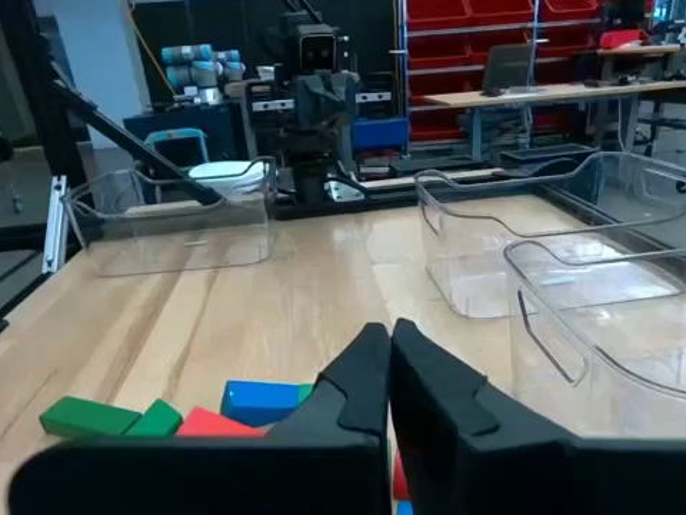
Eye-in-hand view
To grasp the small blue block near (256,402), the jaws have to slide left.
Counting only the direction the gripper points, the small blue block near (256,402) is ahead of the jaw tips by 17.3 centimeters.
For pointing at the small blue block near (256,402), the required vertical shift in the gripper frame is down.
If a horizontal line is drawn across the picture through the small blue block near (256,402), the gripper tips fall above it.
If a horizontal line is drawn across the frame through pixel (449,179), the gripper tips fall below it.
